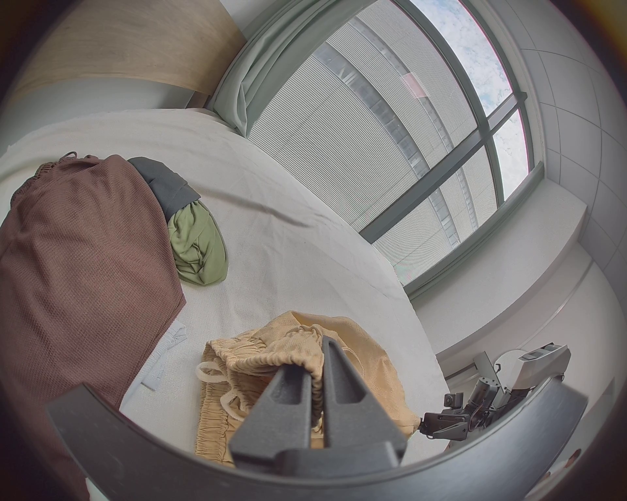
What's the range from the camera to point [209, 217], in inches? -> About 10.7 inches.
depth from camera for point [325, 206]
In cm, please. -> I'd estimate 112.4 centimetres.
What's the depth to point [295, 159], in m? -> Close to 1.074 metres.
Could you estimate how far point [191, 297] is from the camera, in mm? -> Maybe 196 millimetres.
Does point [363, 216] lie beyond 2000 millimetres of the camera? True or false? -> False
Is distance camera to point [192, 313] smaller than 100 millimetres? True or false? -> False
